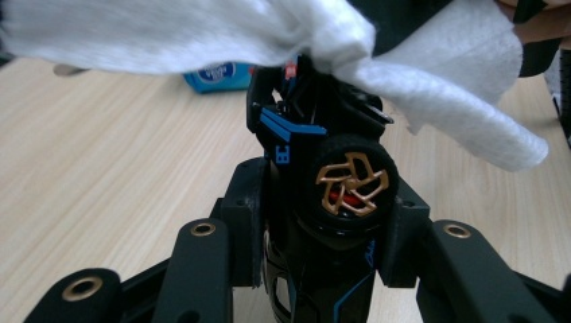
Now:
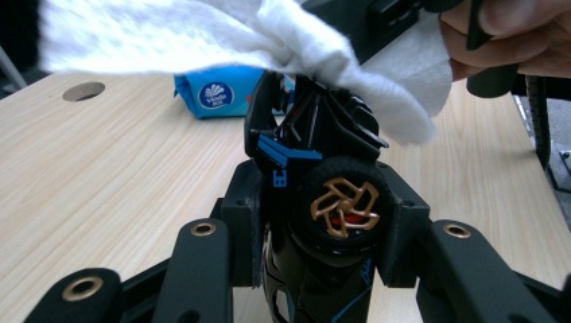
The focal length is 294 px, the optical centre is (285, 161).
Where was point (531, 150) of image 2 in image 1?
[554, 117]
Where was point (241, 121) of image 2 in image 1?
[244, 95]
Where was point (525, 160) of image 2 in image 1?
[548, 129]
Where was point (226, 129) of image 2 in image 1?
[228, 104]
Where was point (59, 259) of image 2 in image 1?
[69, 247]
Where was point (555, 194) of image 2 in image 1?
out of view
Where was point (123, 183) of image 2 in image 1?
[125, 166]
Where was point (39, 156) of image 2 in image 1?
[37, 139]
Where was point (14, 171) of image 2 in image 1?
[13, 155]
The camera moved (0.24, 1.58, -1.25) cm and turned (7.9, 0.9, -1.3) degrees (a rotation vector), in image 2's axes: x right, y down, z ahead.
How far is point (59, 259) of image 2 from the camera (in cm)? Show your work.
In image 1: (69, 247)
Lens distortion: small
Corrected for the turn = (69, 247) rotated by (-7.9, -0.9, 1.3) degrees = (48, 289)
Disparity in y = 289 - 259 = 30 px
Pixels from centre = 289 - 161 = 128 px
Depth = (focal length × move down - pixels from centre × move ahead) / disparity = (294 × 1.58 - 128 × (-1.25)) / 30 = (464.52 - (-160)) / 30 = 624.52 / 30 = 20.8 cm
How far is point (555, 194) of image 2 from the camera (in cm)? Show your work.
In image 1: out of view, so can't triangulate
Depth ≈ 24.1 cm
